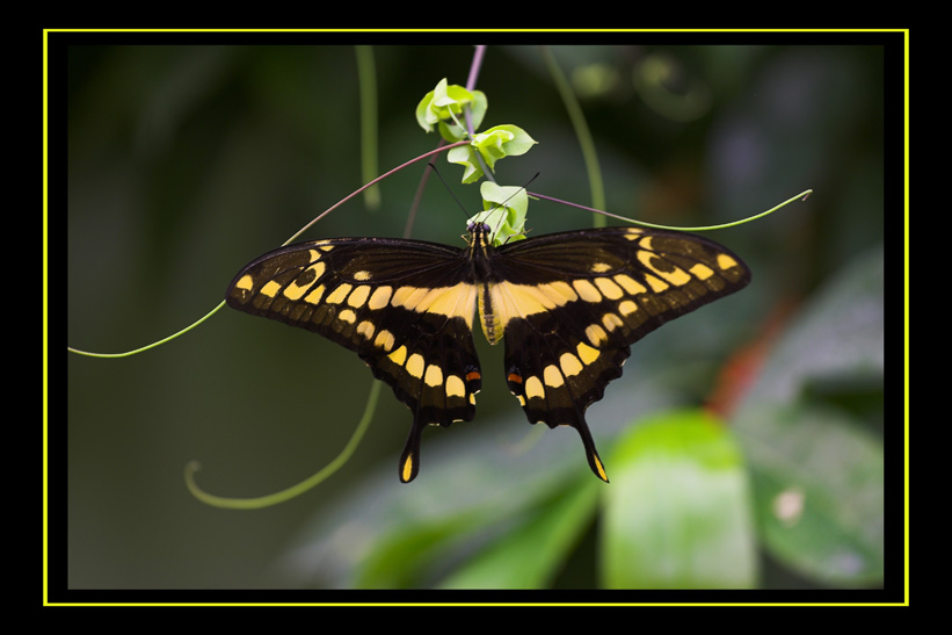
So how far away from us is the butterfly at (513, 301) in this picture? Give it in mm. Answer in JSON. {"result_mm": 306}
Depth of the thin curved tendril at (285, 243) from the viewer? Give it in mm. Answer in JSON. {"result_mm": 277}
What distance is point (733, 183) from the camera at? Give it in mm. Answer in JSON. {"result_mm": 456}
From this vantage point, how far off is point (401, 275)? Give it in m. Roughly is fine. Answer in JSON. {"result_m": 0.31}
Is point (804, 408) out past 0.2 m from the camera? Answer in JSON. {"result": true}
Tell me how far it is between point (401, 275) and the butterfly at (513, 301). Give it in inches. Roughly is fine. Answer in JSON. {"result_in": 1}
